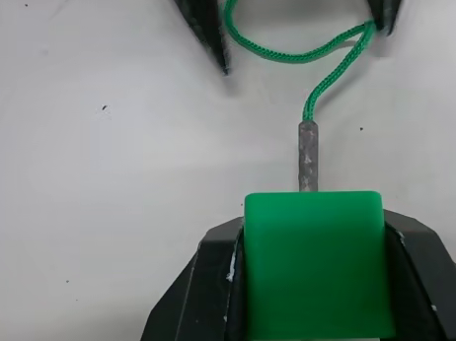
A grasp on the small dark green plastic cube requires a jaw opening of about 3 cm.
